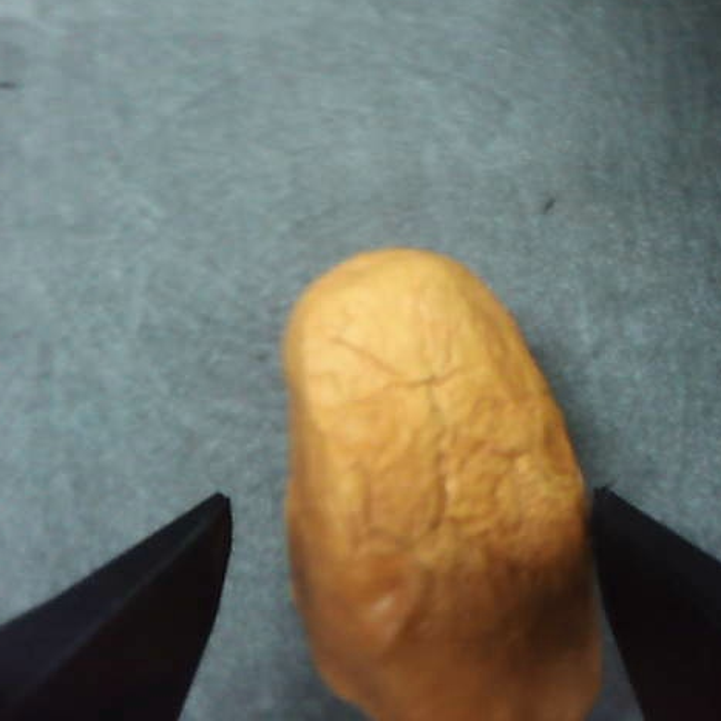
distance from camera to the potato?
approximately 4 inches
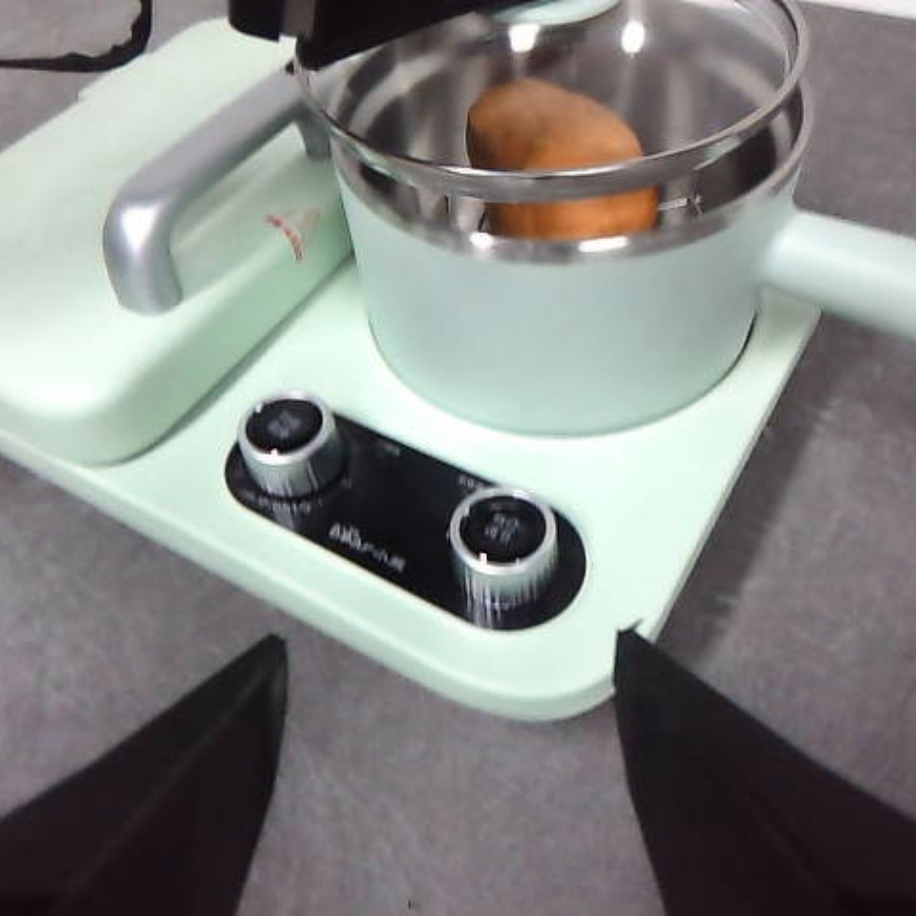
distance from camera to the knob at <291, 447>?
approximately 11 inches
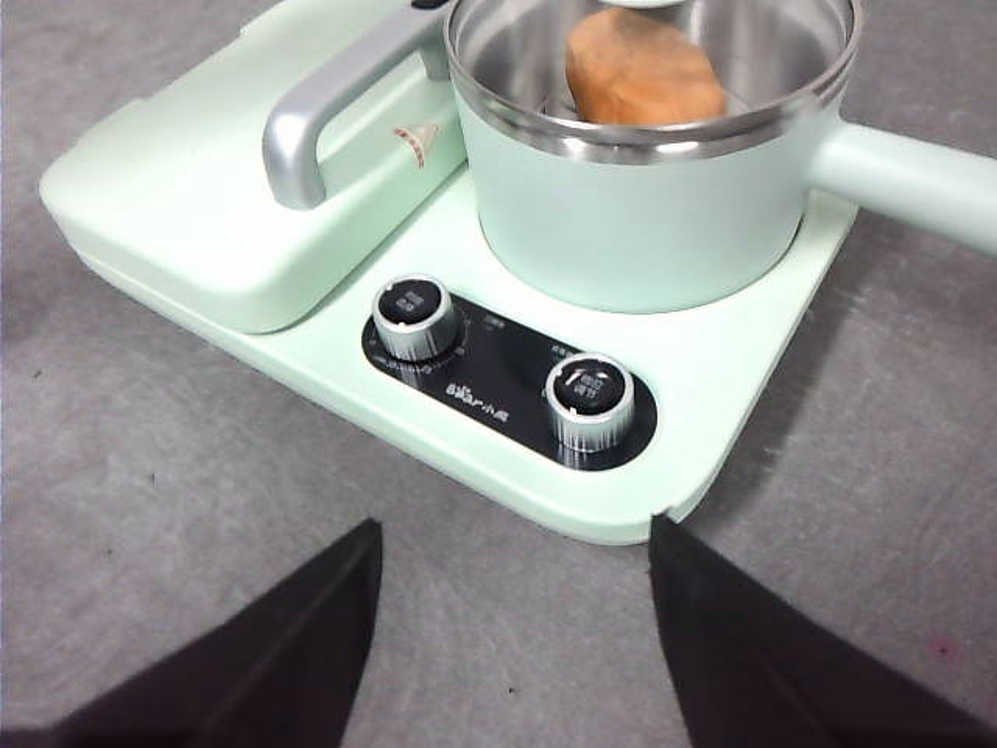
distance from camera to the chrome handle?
approximately 12 inches
